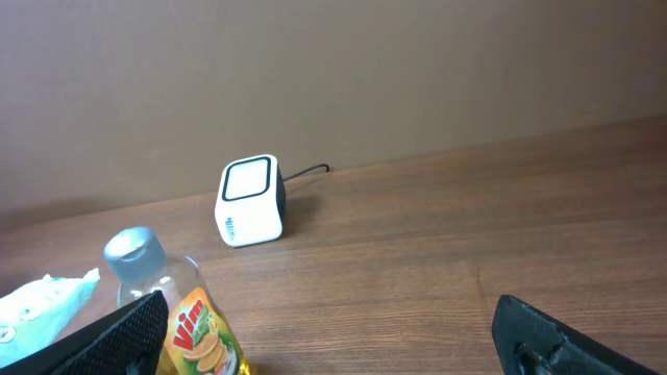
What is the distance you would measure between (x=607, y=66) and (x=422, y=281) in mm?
462

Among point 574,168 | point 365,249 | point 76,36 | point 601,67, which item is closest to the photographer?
point 365,249

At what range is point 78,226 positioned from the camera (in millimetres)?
702

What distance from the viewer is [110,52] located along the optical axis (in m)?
0.577

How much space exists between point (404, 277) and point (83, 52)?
0.644 metres

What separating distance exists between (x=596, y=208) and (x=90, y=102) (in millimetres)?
811

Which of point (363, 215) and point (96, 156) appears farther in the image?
point (96, 156)

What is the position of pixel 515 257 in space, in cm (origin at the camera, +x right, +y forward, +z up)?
(18.8, 34.2, -7.3)

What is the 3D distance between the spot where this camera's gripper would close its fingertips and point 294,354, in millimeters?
239

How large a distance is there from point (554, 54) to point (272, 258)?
0.515 metres

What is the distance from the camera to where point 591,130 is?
543 mm

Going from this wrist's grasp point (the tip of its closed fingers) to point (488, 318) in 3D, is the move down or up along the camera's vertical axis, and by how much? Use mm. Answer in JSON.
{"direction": "down", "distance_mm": 78}

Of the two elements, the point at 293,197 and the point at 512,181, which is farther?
the point at 293,197

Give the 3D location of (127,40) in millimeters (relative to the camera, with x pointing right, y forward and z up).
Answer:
(-341, 563, 246)

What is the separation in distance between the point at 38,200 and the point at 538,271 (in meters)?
0.965

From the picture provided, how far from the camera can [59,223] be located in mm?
747

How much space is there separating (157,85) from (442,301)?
1.890ft

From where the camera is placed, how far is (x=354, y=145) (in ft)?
2.016

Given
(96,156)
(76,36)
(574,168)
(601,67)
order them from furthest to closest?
(96,156) > (76,36) > (601,67) > (574,168)

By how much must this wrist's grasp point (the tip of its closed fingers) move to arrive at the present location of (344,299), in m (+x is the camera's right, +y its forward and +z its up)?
(0.015, 0.252, -0.081)

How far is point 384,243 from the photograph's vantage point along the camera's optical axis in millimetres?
415

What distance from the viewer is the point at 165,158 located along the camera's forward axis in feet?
2.200

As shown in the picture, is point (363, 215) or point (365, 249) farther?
point (363, 215)

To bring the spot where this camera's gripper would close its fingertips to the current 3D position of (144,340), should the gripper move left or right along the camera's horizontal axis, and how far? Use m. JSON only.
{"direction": "left", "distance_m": 0.046}

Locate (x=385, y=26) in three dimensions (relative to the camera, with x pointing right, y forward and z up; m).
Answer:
(0.084, 0.514, 0.244)

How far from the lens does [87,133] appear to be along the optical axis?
660mm

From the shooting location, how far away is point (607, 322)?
10.26 inches
